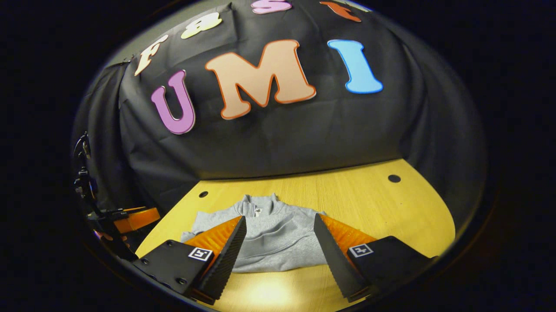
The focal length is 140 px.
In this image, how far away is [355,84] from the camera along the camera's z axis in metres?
0.42

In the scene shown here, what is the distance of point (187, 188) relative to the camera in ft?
2.23

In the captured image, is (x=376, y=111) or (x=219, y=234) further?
(x=376, y=111)

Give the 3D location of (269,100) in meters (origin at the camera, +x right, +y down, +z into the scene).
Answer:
(-0.036, -0.252, 0.480)

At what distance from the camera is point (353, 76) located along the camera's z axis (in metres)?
0.41

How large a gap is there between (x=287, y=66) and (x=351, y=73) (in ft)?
0.86

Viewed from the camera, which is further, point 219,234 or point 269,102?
point 269,102

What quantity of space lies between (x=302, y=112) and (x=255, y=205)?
0.41m

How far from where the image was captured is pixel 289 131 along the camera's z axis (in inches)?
20.70

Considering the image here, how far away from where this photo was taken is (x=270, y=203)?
0.43 meters

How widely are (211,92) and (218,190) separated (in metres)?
0.50

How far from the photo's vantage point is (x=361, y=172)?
0.50 m

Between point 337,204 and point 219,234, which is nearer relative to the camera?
point 219,234

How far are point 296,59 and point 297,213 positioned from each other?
1.972ft

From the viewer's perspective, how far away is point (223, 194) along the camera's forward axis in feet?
1.83

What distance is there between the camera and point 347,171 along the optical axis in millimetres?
525

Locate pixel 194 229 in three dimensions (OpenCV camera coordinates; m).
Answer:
(-0.282, 0.267, 0.349)
